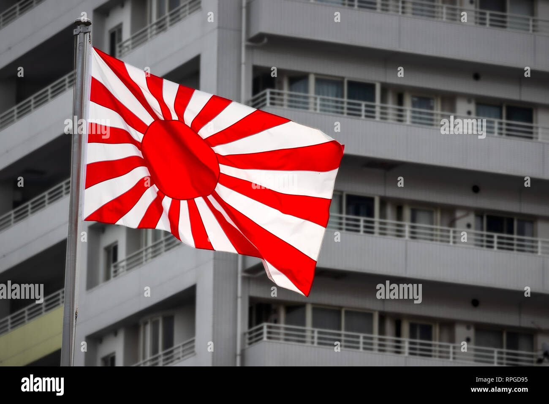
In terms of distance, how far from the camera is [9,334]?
45.3 metres

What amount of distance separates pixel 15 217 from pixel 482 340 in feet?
60.7

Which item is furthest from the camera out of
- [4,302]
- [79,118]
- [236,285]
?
[4,302]

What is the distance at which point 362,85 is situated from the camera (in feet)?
136

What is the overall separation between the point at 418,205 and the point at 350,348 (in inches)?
234

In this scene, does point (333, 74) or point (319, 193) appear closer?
point (319, 193)

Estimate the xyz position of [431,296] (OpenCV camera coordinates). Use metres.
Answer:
(4.96, 2.96, 40.66)

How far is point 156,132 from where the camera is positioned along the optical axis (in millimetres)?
18609

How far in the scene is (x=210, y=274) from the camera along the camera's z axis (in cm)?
3812

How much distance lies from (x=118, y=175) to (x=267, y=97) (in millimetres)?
20948

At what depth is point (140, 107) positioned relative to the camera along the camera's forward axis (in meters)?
18.4

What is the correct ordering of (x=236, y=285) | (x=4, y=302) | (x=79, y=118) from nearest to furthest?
(x=79, y=118), (x=236, y=285), (x=4, y=302)

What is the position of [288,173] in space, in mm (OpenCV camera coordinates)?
(207, -423, 18828)

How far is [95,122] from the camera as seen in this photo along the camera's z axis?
18.1m

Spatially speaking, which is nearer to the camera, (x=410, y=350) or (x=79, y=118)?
(x=79, y=118)

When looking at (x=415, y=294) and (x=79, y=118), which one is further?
(x=415, y=294)

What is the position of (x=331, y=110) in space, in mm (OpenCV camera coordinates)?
(1792, -2871, 40656)

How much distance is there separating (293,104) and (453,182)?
233 inches

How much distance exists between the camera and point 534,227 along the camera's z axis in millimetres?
43031

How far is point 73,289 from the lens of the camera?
54.2 ft

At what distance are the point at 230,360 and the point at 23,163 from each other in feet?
43.6

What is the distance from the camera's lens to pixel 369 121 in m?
39.9

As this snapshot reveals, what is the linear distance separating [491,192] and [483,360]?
568 cm
